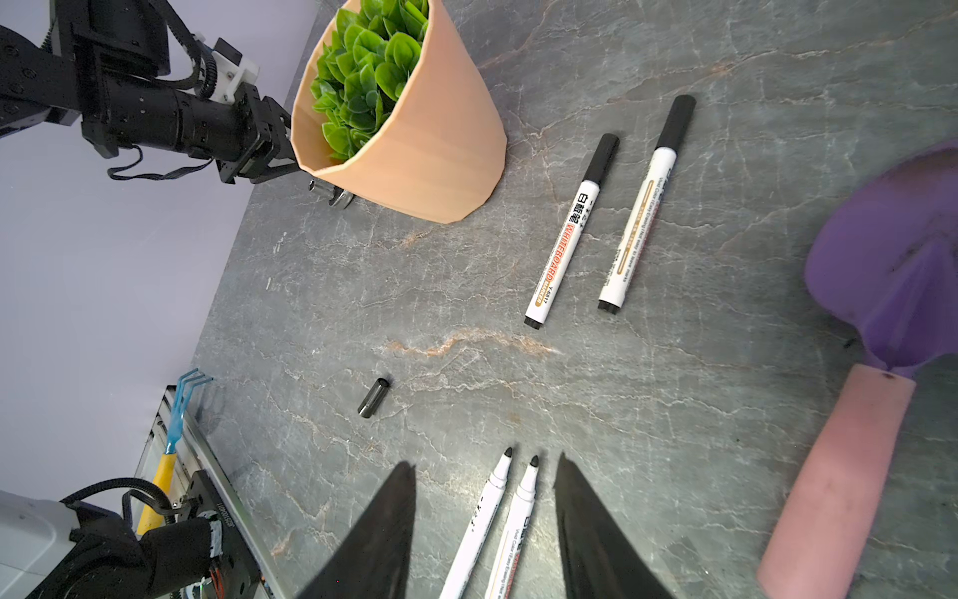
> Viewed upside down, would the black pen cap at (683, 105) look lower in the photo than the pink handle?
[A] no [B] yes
[B]
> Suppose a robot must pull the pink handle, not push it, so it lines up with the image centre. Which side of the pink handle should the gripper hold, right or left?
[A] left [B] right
[A]
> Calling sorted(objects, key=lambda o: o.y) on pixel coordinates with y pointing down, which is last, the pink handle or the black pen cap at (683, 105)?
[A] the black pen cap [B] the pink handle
[B]
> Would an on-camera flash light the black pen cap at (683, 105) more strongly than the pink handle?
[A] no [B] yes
[A]
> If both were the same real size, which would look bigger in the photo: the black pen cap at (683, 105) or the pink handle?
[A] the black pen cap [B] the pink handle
[B]
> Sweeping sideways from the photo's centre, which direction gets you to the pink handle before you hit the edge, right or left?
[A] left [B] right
[B]
